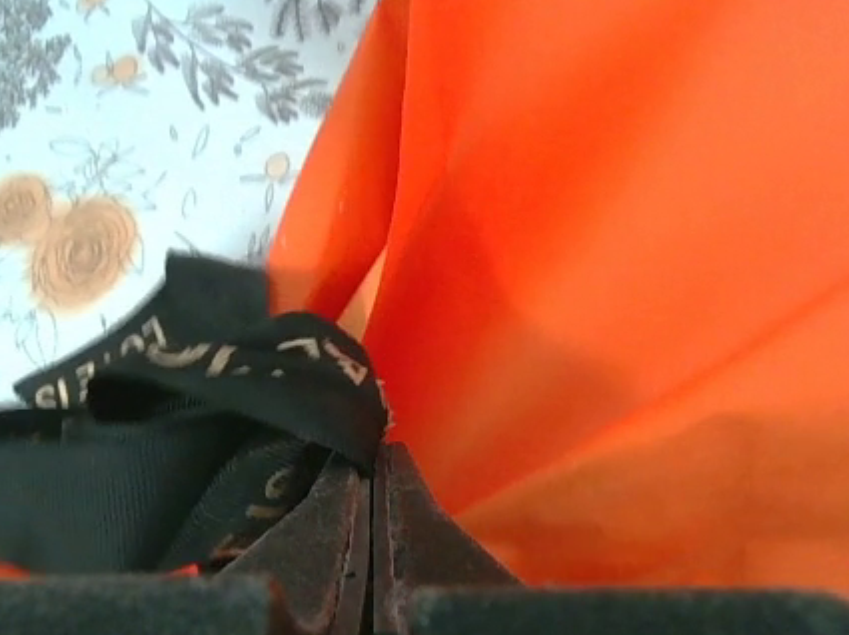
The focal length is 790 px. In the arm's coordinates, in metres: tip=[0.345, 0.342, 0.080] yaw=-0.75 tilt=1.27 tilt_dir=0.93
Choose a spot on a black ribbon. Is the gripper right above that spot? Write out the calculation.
Black ribbon: at (170, 440)
Spot straight below the gripper: (376, 459)
Gap right in the image ≈ -0.023 m
Gap up in the image ≈ -0.004 m
Image right, in the arm's axes = (cos(yaw), sin(yaw)) = (cos(-0.75), sin(-0.75)) = (0.732, -0.682)
Image up, in the arm's axes = (-sin(yaw), cos(yaw)) = (0.682, 0.732)
Move = gap right · image right + gap up · image up = -0.023 · (0.732, -0.682) + (-0.004) · (0.682, 0.732) = (-0.020, 0.013) m
Target = tip + move = (0.345, 0.342) + (-0.020, 0.013) = (0.325, 0.355) m
Length of the move = √((-0.020)² + 0.013²) = 0.024 m
Lined up (within 0.02 m)? 0.024 ≥ 0.02, so no
